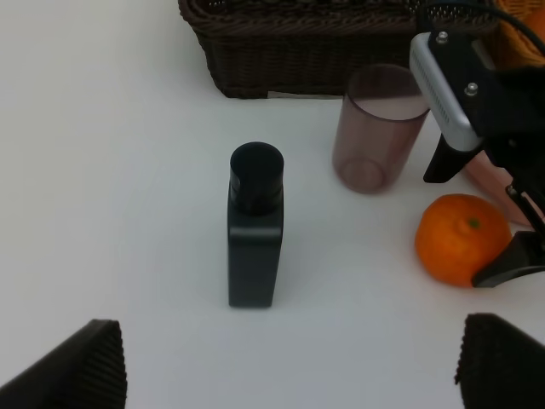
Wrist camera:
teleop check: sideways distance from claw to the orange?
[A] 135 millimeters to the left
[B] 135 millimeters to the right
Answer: B
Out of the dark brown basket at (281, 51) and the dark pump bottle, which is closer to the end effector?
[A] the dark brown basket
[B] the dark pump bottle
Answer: B
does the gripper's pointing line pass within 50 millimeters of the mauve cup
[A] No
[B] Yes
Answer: A
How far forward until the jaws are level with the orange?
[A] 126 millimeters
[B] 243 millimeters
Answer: B
